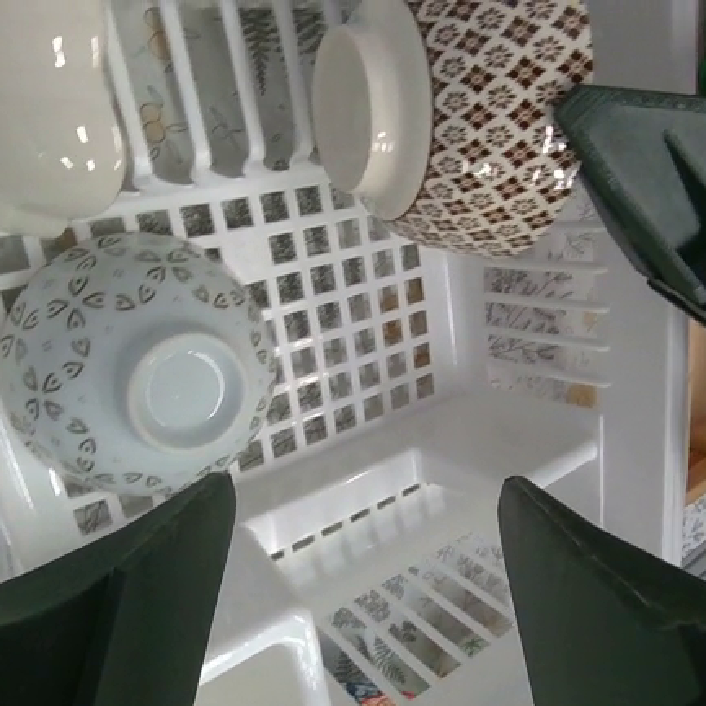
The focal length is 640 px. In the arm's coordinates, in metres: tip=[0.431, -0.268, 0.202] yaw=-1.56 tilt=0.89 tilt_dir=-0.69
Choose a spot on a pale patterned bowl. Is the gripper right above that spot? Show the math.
Pale patterned bowl: at (137, 366)
Where the gripper would land: (173, 391)
Offset right in the picture ≈ -0.012 m
Offset up in the picture ≈ 0.011 m
Picture right, in the arm's axes = (cos(yaw), sin(yaw)) = (cos(-1.56), sin(-1.56)) = (0.011, -1.000)
Picture up, in the arm's axes = (-sin(yaw), cos(yaw)) = (1.000, 0.011)
Move = offset right * picture right + offset up * picture up = -0.012 * (0.011, -1.000) + 0.011 * (1.000, 0.011) = (0.011, 0.012) m
Goal = tip + move = (0.431, -0.268) + (0.011, 0.012) = (0.442, -0.256) m
Distance to move = sqrt(0.011^2 + 0.012^2) = 0.016 m
Lined up (within 0.02 m)? 0.016 < 0.02, so yes
